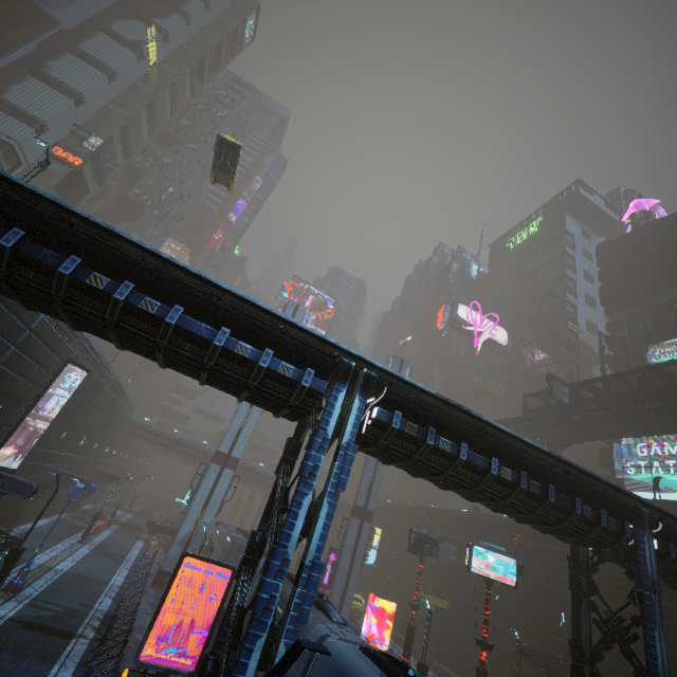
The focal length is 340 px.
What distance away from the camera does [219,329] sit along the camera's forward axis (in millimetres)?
9789

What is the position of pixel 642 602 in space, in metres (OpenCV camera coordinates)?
(11.01, 9.56, 12.26)

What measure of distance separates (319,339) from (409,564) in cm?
4417

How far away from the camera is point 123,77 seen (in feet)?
142

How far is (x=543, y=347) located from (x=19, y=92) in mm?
79042

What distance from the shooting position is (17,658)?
493 inches

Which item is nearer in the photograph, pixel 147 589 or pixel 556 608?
pixel 147 589

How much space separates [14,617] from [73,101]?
156 feet

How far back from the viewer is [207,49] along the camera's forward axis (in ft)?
174

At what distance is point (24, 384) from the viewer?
18.2 metres

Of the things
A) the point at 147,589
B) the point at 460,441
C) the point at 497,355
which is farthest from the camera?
the point at 497,355

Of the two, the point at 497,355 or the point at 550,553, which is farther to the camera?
the point at 497,355

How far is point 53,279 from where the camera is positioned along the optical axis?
8.56 meters

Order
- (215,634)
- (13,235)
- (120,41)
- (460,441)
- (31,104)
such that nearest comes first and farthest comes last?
1. (13,235)
2. (460,441)
3. (215,634)
4. (31,104)
5. (120,41)

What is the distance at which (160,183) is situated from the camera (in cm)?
5781

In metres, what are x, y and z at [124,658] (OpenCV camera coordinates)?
(-9.44, 14.11, 14.92)

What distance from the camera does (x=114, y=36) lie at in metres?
43.5

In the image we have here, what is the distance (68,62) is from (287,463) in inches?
2139

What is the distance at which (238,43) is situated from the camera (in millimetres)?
62906

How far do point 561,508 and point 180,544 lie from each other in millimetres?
26439

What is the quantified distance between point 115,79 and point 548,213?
81939 mm

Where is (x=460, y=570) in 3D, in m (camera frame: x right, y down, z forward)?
(12.85, 24.42, 35.59)
